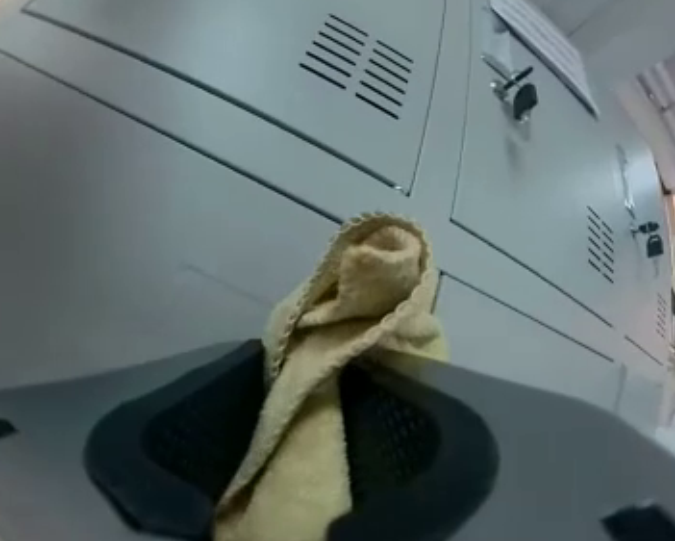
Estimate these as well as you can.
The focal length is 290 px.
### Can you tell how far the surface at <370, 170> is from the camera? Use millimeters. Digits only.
146

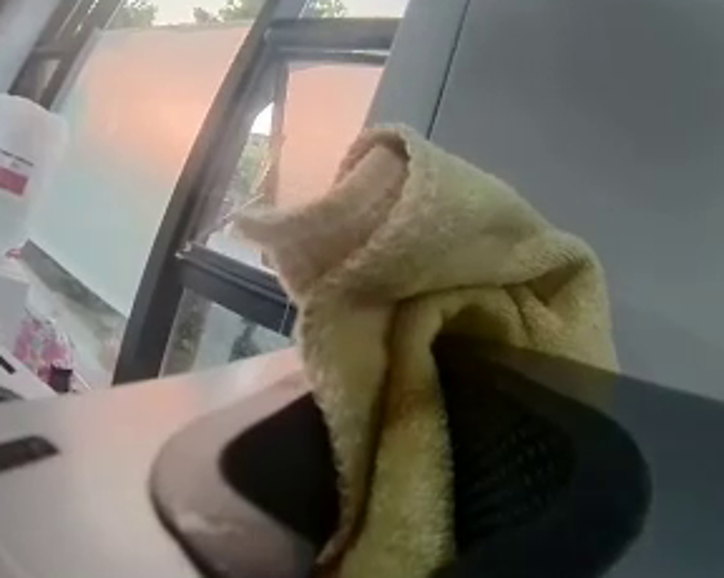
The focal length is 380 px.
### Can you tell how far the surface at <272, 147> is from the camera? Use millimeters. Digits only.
1261

